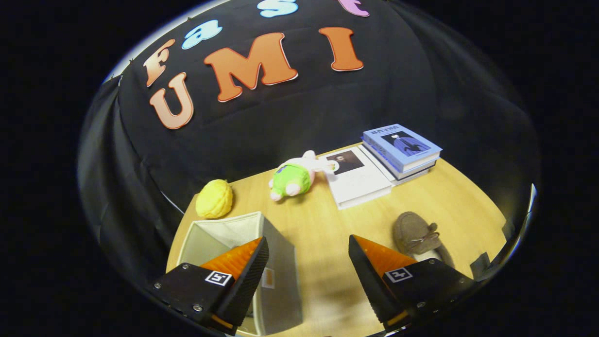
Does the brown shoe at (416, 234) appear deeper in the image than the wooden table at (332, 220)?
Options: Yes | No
No
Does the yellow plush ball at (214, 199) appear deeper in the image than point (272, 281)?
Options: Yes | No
Yes
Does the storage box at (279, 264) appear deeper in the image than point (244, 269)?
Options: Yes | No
Yes
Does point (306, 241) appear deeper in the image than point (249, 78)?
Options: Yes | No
No
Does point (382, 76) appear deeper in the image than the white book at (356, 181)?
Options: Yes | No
Yes
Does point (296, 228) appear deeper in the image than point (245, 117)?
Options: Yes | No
No
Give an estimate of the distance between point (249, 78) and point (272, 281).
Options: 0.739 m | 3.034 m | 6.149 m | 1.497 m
0.739 m
